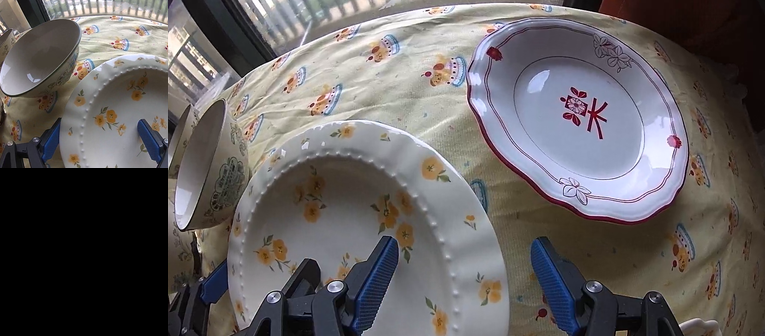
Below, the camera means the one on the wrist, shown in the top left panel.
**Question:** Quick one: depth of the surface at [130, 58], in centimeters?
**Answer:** The depth is 11.7 cm.

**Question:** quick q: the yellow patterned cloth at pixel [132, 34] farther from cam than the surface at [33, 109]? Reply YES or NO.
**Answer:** YES

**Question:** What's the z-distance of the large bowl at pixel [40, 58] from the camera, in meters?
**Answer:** Depth: 0.153 m.

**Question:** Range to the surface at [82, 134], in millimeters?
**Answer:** Maybe 91 mm.

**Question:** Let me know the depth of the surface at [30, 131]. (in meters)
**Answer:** That's 0.134 m.

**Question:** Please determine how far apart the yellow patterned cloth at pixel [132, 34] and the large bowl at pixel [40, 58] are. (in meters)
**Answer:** roughly 0.189 m

